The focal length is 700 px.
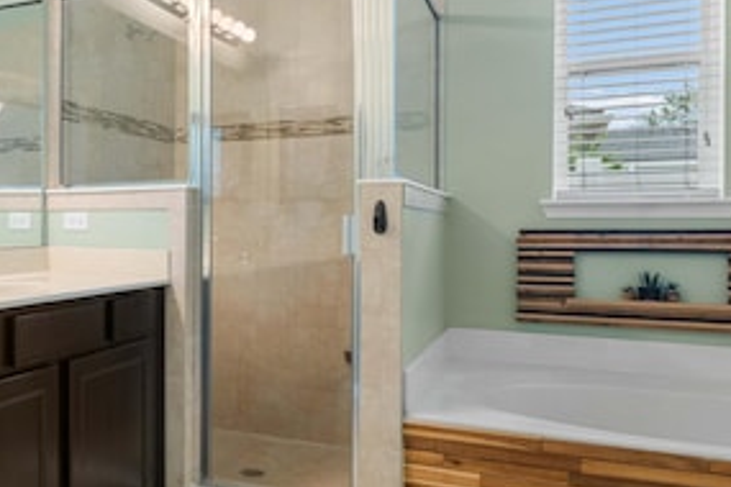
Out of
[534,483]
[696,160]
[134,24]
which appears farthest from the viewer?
[696,160]

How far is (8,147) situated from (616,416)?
98.5 inches

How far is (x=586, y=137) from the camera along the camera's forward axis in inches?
126

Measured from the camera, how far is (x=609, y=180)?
10.4ft

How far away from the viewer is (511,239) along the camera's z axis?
10.6 feet

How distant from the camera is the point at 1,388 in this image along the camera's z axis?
160 centimetres

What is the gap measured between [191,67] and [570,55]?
1.62m

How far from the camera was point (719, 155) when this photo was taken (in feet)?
10.2

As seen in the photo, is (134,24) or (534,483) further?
(134,24)

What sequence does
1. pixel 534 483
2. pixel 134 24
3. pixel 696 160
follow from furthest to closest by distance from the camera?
pixel 696 160 > pixel 134 24 > pixel 534 483

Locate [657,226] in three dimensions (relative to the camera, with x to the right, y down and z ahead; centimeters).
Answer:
(110, -8, 314)

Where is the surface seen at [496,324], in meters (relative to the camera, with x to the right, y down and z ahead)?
(0.52, 0.34, 3.28)

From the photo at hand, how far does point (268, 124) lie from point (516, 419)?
1318mm

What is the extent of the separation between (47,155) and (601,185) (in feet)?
7.42

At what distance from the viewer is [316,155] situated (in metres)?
2.57

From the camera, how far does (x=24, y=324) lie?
1677mm

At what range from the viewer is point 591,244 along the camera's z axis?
3.16 m

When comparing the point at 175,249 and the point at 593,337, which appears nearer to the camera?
the point at 175,249

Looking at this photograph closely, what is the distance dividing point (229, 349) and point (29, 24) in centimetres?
145

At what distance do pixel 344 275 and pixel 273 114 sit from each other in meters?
0.70

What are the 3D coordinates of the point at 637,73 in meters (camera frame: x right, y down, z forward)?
(1.05, -0.70, 3.16)

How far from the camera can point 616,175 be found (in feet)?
10.4

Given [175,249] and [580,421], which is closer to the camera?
[175,249]
